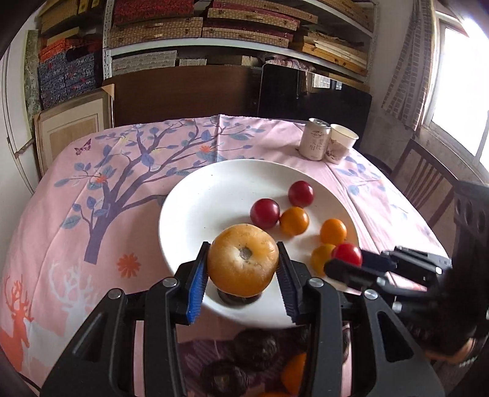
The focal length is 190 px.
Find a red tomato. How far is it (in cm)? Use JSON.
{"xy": [301, 193], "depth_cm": 26.5}
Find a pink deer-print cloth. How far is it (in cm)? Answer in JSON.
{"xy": [85, 237], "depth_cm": 19.4}
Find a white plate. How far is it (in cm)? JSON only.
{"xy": [213, 199], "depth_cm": 26.9}
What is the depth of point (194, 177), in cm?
26.4
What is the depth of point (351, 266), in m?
0.118
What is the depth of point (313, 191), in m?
0.295
